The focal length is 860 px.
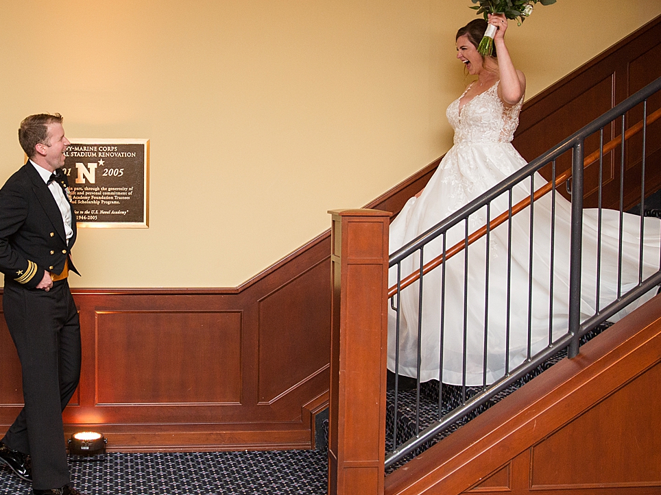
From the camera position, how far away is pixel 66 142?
4.14m

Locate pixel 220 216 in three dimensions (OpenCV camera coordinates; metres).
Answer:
(-0.64, -0.18, 5.00)

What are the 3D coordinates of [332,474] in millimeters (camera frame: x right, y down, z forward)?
(8, 948, 3662)

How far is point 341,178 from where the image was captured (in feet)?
16.7

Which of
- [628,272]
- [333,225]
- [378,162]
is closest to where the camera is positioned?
[333,225]

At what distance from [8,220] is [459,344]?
86.6 inches

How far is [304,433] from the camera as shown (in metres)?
5.06

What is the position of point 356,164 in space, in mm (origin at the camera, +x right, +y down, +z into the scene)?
(150, -489, 5089)

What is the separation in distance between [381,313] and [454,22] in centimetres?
232

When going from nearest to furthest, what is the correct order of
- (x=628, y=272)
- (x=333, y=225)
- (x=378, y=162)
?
(x=333, y=225) → (x=628, y=272) → (x=378, y=162)

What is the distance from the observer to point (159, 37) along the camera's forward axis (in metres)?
4.86

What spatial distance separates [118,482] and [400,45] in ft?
9.48

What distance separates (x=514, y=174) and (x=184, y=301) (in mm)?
2257

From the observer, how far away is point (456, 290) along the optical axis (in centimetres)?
437

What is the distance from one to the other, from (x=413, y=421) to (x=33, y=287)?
1884mm

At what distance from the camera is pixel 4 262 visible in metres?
3.85

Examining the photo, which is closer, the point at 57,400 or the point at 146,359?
the point at 57,400

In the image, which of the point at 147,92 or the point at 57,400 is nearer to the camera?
the point at 57,400

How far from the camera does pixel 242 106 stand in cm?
496

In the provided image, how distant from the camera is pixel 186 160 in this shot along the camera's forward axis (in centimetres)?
495

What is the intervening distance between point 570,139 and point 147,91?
7.98 ft

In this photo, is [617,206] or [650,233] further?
[617,206]

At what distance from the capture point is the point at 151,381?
4.99m
